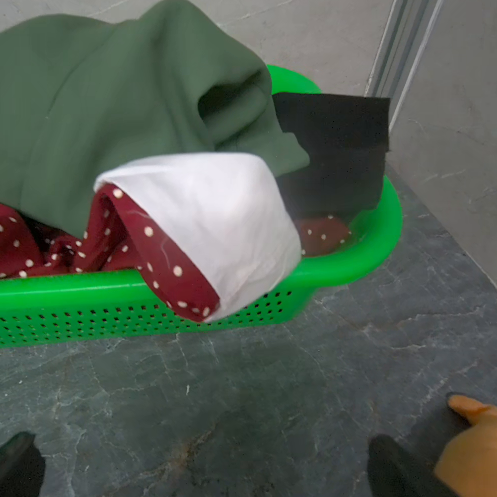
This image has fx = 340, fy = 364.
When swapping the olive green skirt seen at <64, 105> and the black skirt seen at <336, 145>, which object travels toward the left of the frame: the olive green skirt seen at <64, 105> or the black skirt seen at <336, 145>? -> the black skirt
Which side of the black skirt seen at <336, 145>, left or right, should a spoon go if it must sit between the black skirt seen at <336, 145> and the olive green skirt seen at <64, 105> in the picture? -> left
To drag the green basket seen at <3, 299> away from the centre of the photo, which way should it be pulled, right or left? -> left
